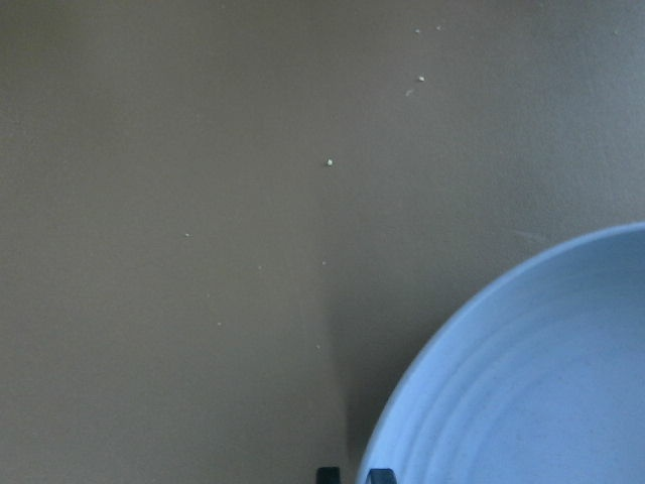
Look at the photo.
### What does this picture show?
It shows part of a round, light blue dish on a grey-brown surface dotted with small pale crumbs or specks.

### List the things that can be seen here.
A light blue round dish, a grey-brown surface, tiny pale specks and two small dark tips at the bottom edge.

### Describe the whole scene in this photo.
A smooth, round, light blue dish with faint concentric ridges sits at the lower right, partly out of view. It rests on a plain grey-brown surface scattered with a few tiny pale specks. Two small dark tips poke in at the bottom edge, near the dish's rim.

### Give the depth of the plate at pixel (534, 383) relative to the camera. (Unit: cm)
Approximately 18 cm.

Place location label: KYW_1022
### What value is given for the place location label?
KYW_1022

